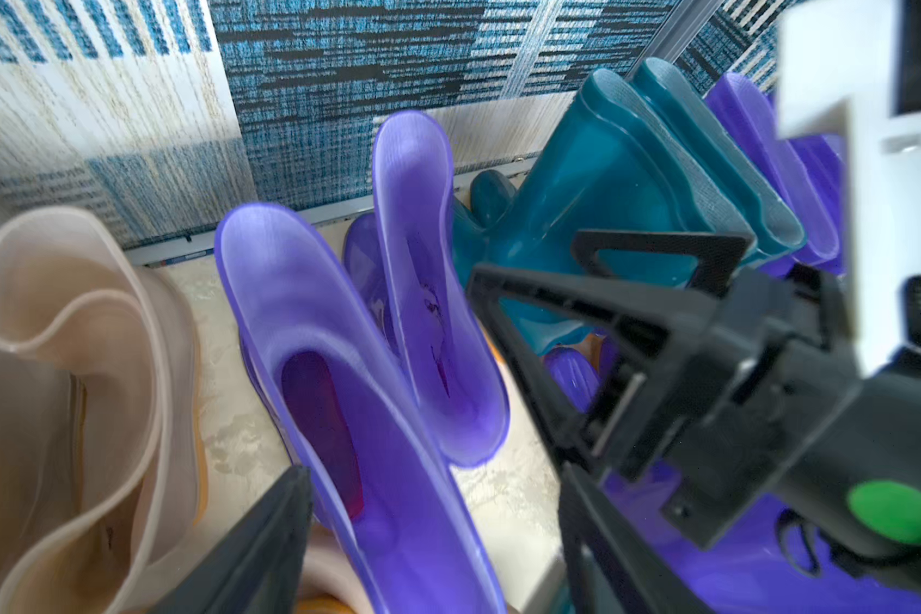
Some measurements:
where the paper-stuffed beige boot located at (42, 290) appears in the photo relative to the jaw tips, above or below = above
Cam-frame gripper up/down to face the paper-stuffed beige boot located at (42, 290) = up
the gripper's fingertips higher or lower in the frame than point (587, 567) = higher
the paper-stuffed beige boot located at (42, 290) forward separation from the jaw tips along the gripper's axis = 5.8 centimeters
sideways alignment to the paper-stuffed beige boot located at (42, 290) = left 14.8 centimeters
